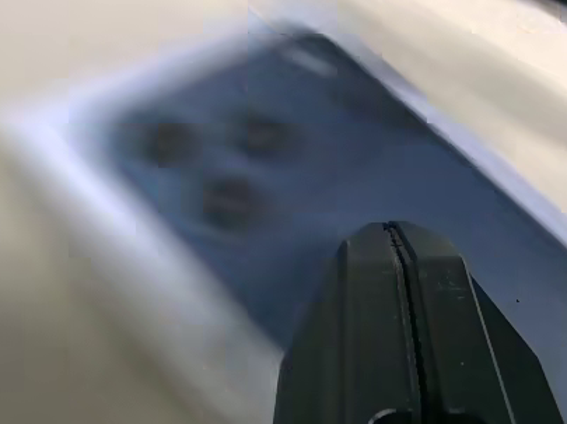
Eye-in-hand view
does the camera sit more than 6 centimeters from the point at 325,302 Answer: Yes.
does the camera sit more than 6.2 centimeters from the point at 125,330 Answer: Yes.
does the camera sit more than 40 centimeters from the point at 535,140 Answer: No.
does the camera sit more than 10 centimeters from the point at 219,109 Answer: Yes.
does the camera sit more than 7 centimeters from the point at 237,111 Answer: Yes.
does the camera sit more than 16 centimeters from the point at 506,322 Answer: No.
